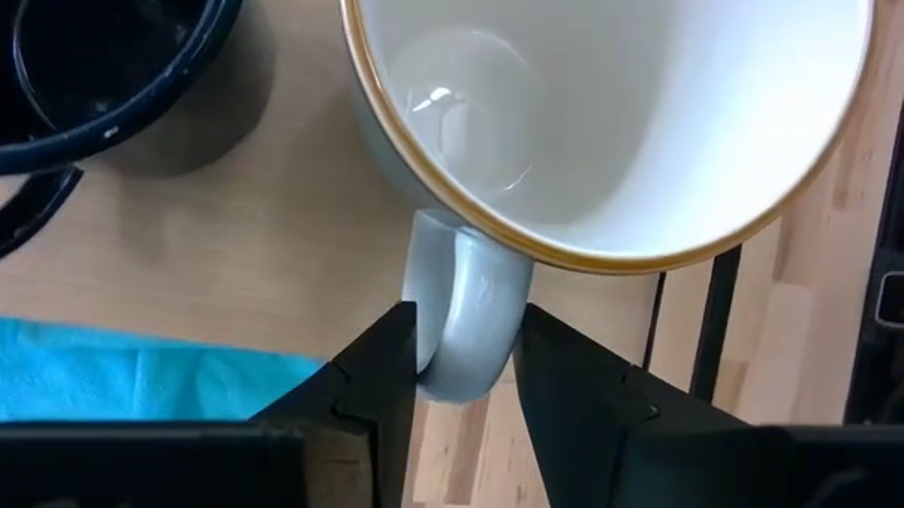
Relative to my fingers, the black mug at <89, 59> is on my left.
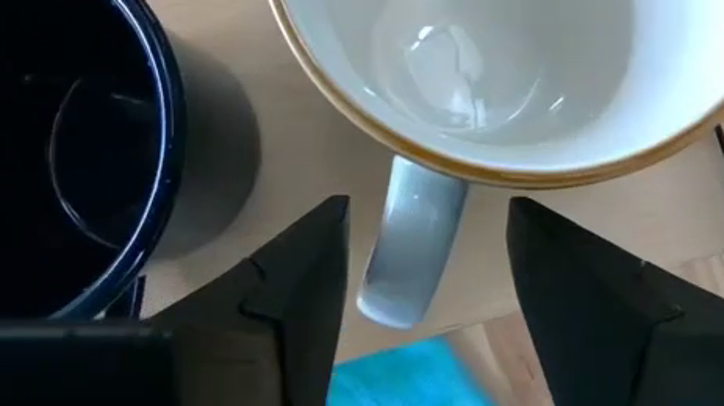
Relative to my fingers, the dark blue-black speckled mug at <5, 114> is on my left.
